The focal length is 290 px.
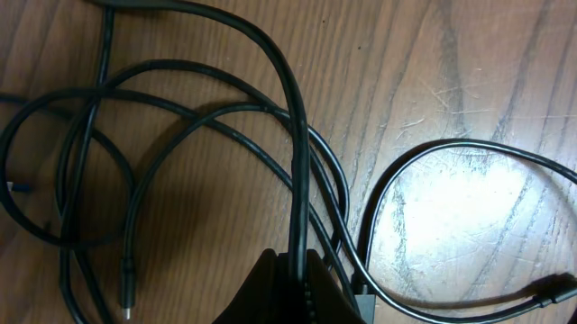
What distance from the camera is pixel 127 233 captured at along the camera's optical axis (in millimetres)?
156

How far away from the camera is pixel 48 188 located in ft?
0.51

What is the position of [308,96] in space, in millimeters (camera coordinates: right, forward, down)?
(10, 160, -36)

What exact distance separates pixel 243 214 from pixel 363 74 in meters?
0.10

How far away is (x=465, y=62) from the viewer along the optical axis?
0.16 meters

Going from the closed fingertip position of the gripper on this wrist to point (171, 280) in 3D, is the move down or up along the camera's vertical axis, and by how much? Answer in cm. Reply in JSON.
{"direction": "down", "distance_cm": 3.2}

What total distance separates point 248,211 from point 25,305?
0.13 m

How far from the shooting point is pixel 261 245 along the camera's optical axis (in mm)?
163

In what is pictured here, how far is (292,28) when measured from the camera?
15.8 cm

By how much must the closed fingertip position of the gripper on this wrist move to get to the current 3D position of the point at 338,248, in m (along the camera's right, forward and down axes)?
(0.028, 0.068, 0.015)

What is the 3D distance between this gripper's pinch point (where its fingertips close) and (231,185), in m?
0.07

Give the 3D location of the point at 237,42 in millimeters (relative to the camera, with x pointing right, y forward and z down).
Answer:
(-29, 157, -64)

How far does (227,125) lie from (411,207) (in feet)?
0.37

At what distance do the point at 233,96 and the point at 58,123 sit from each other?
94mm

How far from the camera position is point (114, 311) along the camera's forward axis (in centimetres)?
16.1

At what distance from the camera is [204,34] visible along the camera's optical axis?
0.16m

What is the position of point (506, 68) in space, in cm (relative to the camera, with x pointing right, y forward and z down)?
(12.1, 16.3, -5.3)

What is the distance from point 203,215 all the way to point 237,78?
0.08 m

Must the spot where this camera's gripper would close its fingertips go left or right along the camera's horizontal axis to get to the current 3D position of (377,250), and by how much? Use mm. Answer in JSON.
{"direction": "right", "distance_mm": 50}

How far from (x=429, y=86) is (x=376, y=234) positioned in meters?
0.09

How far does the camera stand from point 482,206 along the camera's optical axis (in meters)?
0.17

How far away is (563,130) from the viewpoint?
0.17 m
